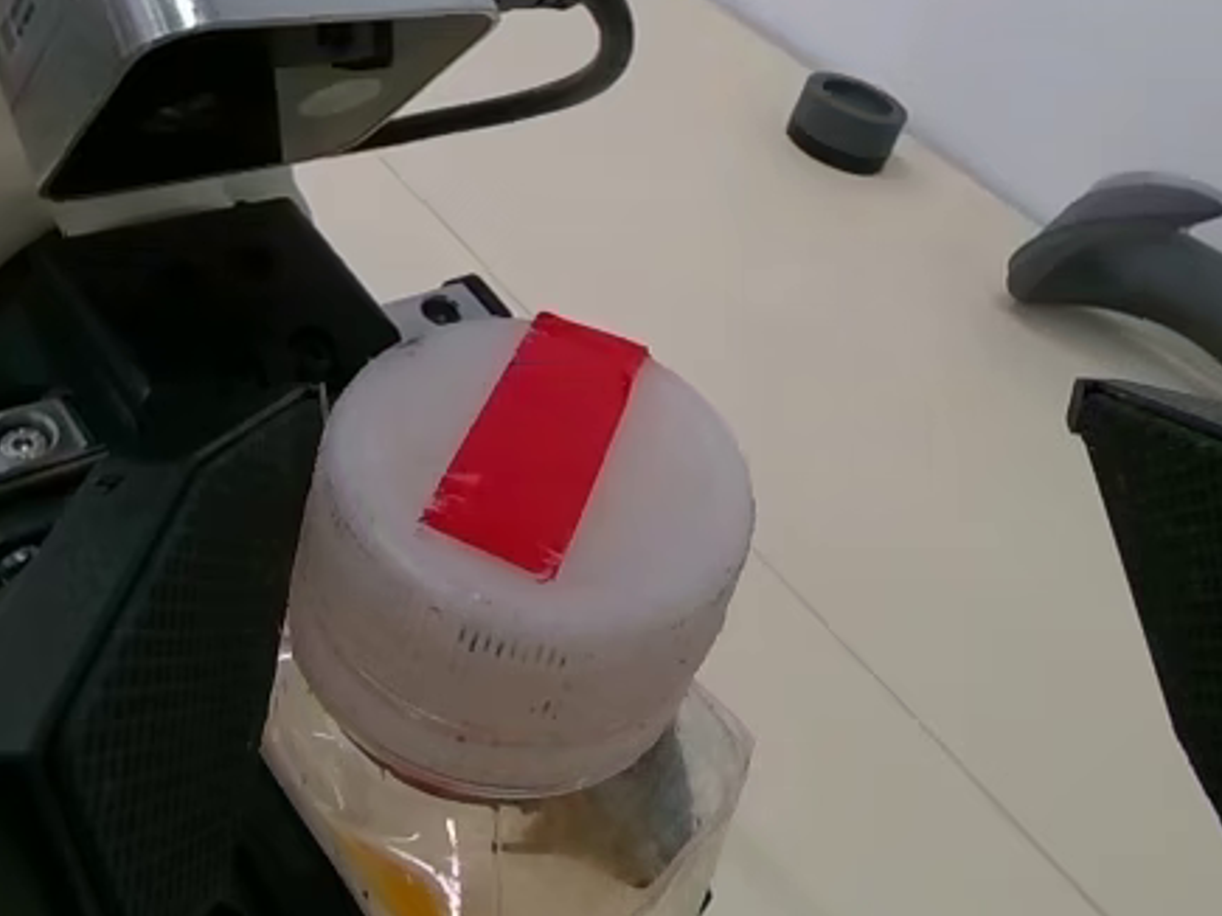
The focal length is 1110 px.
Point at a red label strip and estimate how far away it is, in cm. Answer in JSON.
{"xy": [512, 495], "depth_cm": 9.3}
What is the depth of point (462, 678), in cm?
8.8
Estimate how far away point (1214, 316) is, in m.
0.51
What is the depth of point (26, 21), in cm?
10.1
